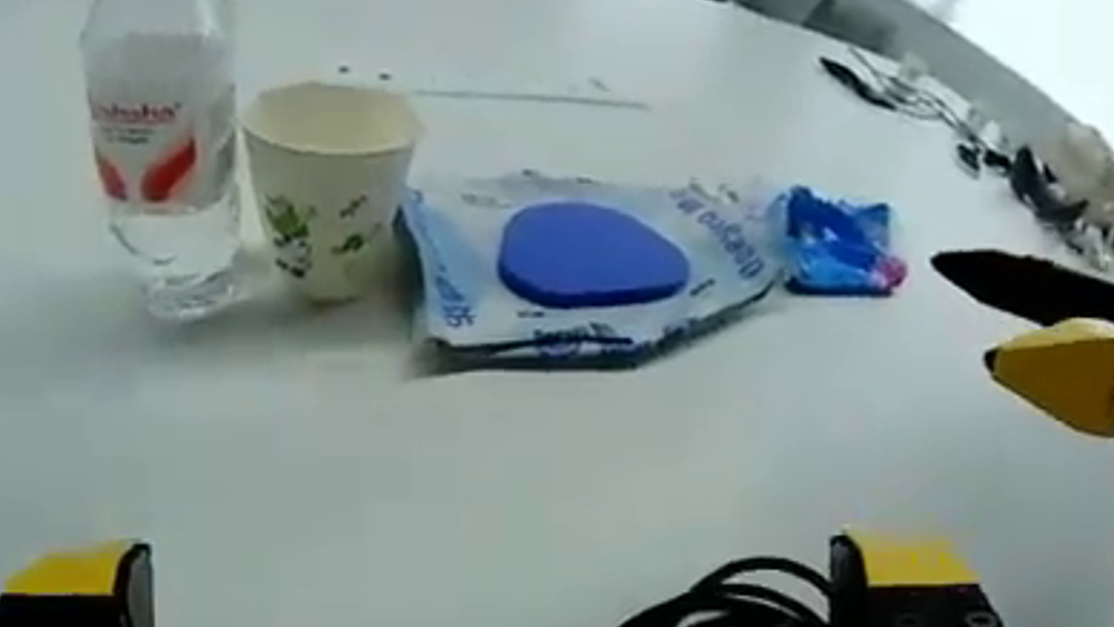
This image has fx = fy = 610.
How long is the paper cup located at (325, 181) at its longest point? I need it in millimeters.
95

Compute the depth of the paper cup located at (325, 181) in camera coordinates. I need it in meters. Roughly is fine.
0.22

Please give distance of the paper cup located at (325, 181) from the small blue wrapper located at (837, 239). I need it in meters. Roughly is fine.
0.36

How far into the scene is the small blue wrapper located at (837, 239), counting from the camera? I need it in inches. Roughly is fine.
15

